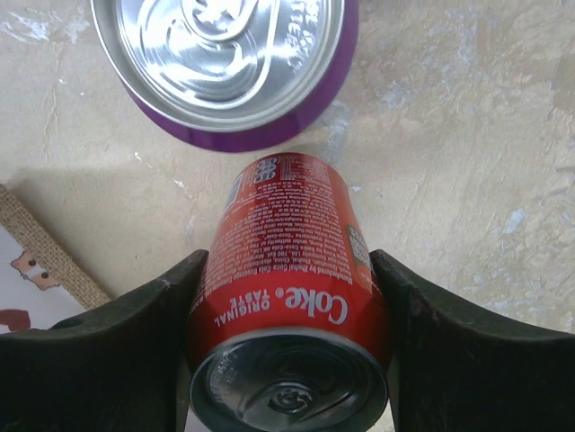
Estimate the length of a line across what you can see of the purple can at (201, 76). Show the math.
True size ≈ 5.3 cm
Opposite edges: (119, 76), (346, 76)
Size in pixels = 346 − 119 = 227 px
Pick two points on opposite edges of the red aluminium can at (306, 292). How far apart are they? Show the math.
True size ≈ 5.7 cm
Opposite edges: (198, 292), (380, 292)
Size in pixels = 380 − 198 = 182 px
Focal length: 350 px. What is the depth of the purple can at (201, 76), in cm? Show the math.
Depth = focal length × true size ÷ size in pixels = 350 × 5.3 ÷ 227 = 8.2 cm
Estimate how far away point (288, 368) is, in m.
0.097
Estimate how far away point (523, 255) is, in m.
0.208
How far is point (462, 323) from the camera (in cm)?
7.5
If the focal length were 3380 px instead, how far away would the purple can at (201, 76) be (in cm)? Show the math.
Depth = focal length × true size ÷ size in pixels = 3380 × 5.3 ÷ 227 = 78.9 cm
